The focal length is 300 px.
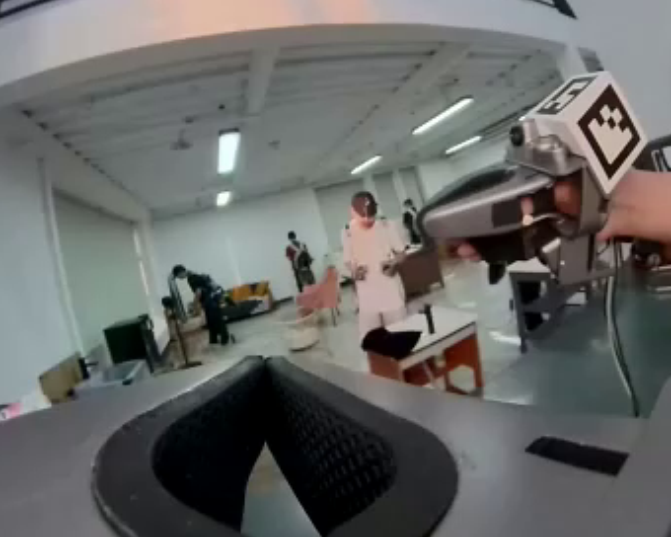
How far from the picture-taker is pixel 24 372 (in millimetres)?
1212

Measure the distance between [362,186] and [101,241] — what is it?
14.868 ft

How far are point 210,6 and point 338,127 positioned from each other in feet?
9.955

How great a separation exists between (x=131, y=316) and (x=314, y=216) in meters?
3.614

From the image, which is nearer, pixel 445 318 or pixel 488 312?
pixel 445 318

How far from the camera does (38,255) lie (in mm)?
1579

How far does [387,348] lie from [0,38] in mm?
2894

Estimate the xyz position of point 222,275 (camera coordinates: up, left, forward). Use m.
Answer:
(-0.163, 1.968, 5.013)

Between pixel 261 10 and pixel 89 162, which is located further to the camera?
pixel 89 162

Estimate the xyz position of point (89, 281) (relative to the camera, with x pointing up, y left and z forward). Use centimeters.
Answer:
(-25.2, 269.1, 263.7)

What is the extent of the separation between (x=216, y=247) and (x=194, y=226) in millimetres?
551

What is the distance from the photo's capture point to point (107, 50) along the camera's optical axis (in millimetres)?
972

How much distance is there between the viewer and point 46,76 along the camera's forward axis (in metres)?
0.882

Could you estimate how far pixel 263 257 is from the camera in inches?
206.91

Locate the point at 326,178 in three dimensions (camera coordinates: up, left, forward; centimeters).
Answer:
(161.4, 12.4, 527.8)

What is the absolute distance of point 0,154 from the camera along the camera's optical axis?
1116 mm

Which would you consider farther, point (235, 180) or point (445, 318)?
point (235, 180)

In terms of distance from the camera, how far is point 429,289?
530.9cm

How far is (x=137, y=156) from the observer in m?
2.882

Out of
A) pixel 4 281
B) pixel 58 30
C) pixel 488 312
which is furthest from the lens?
pixel 488 312

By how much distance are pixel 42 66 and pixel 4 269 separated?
129.2 centimetres

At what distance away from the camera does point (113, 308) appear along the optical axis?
320.0 cm

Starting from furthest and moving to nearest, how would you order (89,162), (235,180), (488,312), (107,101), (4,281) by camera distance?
(235,180)
(488,312)
(89,162)
(107,101)
(4,281)
